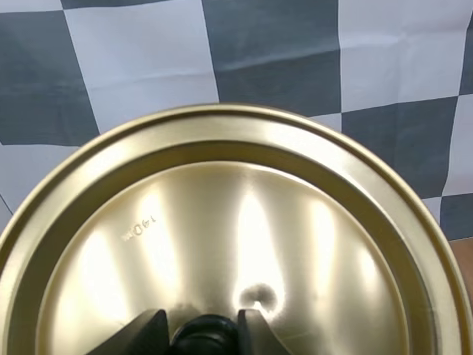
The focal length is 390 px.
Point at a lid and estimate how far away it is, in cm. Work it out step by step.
Location: (221, 209)
Endpoints: (0, 239), (468, 302)
Size in pixels = sqrt((468 - 0)^2 + (302 - 239)^2) = 472 px
Real size ≈ 17.3 cm
Distance from the camera = focal length * real size / size in pixels = 390 * 17.3 / 472 = 14.3 cm
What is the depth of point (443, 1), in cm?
44.9
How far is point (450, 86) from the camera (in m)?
0.498
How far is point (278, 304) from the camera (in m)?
0.148
